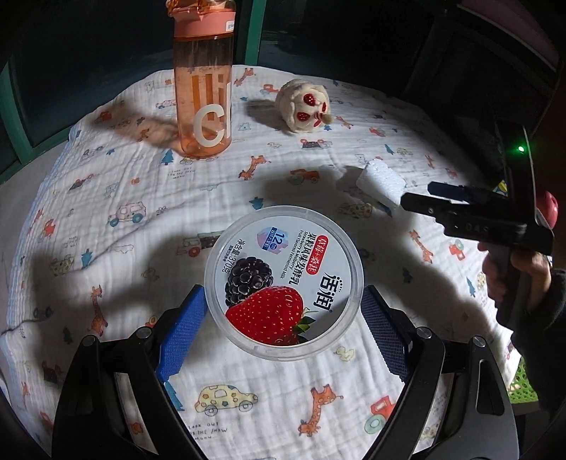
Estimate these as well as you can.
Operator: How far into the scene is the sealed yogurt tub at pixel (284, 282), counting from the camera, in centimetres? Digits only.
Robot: 11.1
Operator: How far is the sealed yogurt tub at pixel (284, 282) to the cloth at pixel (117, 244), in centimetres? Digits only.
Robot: 18.5
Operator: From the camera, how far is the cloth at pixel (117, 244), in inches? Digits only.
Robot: 7.0
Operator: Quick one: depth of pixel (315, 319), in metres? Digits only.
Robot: 0.103
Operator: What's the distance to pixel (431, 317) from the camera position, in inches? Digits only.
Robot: 7.3
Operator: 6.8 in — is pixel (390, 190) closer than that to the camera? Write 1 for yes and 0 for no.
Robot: 0
